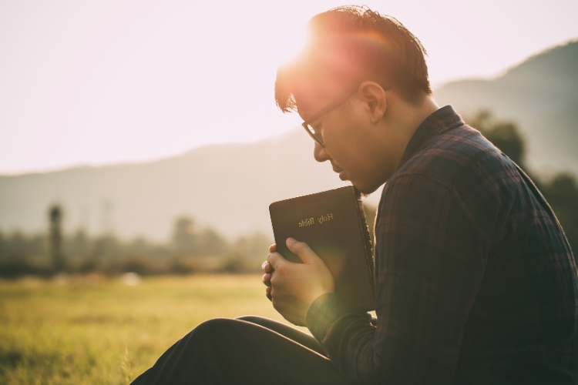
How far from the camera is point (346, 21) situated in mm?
1772

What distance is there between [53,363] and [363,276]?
372 cm

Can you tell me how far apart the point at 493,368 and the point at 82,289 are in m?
28.2

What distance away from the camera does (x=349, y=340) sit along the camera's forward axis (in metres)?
1.38

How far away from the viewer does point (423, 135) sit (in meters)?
1.52

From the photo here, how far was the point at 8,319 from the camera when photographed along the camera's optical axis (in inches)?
325

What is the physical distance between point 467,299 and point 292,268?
0.71 metres

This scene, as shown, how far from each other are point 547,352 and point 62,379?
3667 mm

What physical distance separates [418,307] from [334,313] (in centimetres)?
38

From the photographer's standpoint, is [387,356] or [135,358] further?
[135,358]

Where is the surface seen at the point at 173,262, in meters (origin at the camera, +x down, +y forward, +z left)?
(9.47, 54.56, 15.58)

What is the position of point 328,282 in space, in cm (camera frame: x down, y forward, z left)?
(36, 164, -16)

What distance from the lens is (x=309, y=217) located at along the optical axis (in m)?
1.90

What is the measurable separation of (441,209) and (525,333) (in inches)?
18.6

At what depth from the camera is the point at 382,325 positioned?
1.24m

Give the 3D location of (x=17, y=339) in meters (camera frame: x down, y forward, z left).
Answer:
(1.79, 4.96, 3.32)

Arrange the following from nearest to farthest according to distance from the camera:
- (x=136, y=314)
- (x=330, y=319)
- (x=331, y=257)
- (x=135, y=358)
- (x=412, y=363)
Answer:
1. (x=412, y=363)
2. (x=330, y=319)
3. (x=331, y=257)
4. (x=135, y=358)
5. (x=136, y=314)

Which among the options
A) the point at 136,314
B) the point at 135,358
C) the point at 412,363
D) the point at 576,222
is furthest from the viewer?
the point at 576,222

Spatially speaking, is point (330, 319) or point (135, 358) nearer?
point (330, 319)

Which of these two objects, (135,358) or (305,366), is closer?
(305,366)

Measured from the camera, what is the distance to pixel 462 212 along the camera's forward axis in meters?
1.19

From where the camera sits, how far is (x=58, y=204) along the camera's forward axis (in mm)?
59812

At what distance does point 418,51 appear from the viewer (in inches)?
68.4
